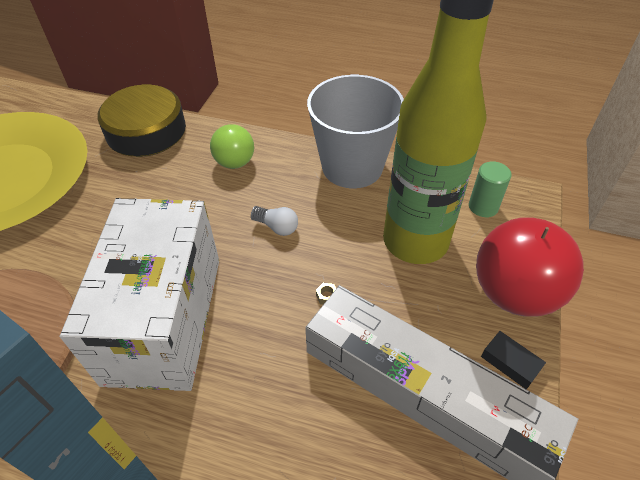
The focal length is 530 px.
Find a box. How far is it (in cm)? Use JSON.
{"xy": [145, 296], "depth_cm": 34.6}
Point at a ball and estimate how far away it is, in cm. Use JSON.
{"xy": [232, 146], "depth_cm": 50.3}
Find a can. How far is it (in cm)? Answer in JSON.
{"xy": [142, 120], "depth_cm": 53.0}
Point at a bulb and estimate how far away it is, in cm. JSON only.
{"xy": [276, 219], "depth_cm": 46.1}
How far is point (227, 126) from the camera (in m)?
0.51
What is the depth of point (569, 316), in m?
1.29
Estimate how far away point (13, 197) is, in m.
0.51
